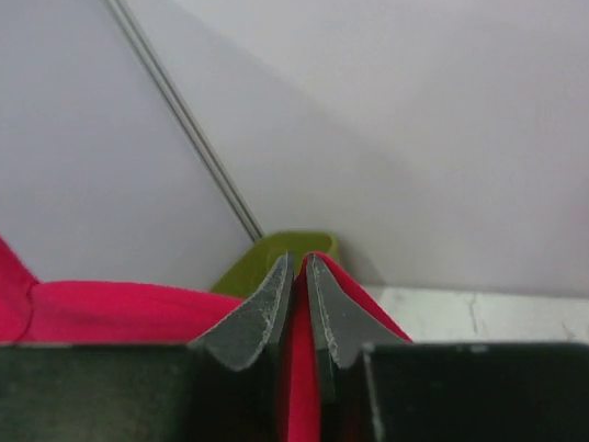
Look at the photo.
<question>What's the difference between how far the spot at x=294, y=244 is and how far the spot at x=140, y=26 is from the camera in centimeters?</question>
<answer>Roughly 18 centimetres</answer>
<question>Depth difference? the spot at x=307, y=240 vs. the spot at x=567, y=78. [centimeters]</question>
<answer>Roughly 50 centimetres</answer>
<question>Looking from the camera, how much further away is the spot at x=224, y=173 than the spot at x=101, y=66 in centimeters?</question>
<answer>Roughly 19 centimetres</answer>
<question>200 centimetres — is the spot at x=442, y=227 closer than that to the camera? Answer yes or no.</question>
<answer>Yes</answer>
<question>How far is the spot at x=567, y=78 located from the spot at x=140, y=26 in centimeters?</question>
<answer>Roughly 78 centimetres</answer>
